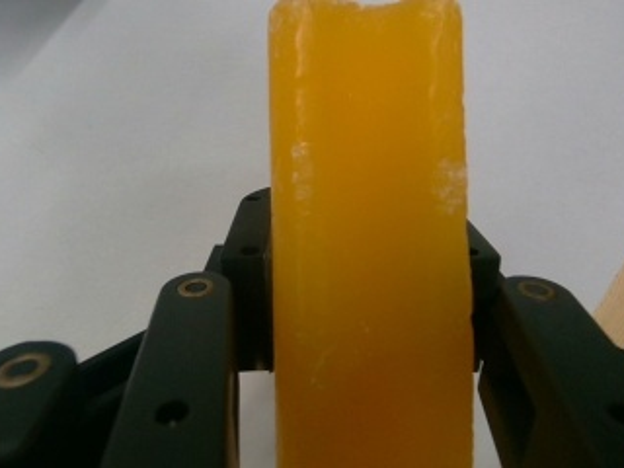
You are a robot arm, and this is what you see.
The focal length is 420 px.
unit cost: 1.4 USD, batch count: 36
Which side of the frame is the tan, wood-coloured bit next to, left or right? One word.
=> Right
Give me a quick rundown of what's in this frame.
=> A long, waxy-looking orange-yellow block with scuffed edges runs up the middle of the frame. Dark gripper parts with brass-coloured rings show on both sides of it. Behind them is a plain pale surface, with a bit of something tan at the right edge.
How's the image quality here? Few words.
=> Slightly soft and grainy
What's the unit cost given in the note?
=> 1.4 USD
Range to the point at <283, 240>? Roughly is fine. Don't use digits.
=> Seven centimetres
